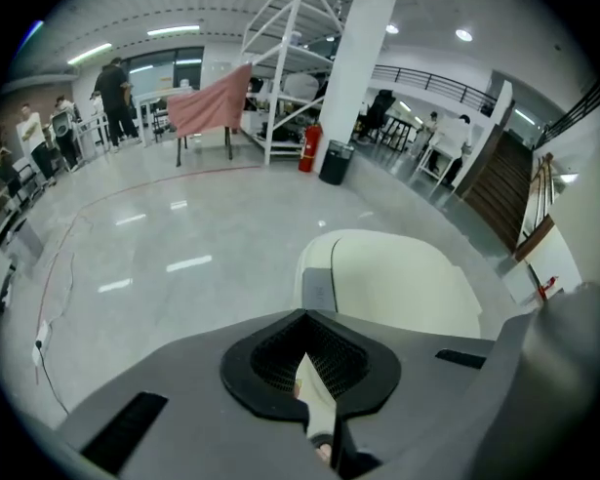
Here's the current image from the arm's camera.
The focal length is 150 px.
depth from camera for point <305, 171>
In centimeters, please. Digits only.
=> 78.8
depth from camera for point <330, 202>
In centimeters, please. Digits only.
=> 62.0
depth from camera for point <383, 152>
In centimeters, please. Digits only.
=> 105.6
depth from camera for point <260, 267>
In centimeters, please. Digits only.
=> 34.9
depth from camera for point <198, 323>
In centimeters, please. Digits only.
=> 23.5
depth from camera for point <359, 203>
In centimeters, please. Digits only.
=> 67.7
